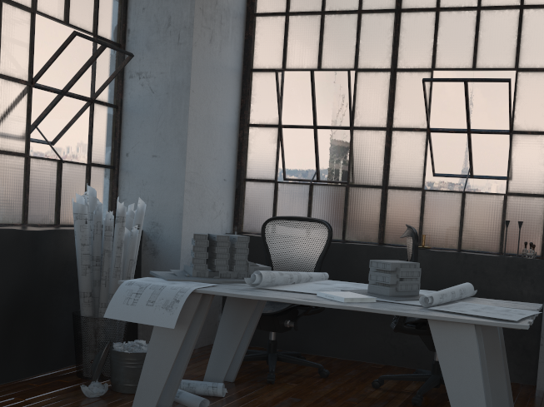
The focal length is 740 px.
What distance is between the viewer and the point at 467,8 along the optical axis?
217 inches

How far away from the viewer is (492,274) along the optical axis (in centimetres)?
521

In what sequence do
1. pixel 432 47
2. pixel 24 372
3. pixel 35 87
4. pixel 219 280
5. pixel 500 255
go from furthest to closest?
pixel 432 47 → pixel 500 255 → pixel 35 87 → pixel 24 372 → pixel 219 280

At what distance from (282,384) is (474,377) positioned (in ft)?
5.87

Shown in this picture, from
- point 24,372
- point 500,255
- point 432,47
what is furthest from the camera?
point 432,47

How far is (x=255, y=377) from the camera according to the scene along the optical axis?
4840 millimetres

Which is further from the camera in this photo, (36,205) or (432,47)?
(432,47)

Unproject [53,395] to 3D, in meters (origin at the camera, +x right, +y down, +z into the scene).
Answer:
(-1.21, 1.07, 4.13)

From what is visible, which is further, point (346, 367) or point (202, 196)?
point (202, 196)

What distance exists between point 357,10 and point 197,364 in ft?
9.74

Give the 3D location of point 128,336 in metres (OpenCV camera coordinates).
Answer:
(-1.05, 0.98, 5.45)

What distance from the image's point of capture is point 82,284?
4.53 m

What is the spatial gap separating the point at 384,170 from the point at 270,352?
66.6 inches

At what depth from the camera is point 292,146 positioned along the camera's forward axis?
6109 mm

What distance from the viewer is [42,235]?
459 centimetres

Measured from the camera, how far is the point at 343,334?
5.65 meters

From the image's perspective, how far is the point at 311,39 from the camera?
6.02m

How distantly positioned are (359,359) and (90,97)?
2756 mm

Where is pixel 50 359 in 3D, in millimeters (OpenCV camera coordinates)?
(-1394, 983, 4687)

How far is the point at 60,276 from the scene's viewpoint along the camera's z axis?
187 inches

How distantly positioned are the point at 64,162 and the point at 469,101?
2855 mm

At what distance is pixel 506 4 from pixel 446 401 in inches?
115

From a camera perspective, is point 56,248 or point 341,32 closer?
point 56,248
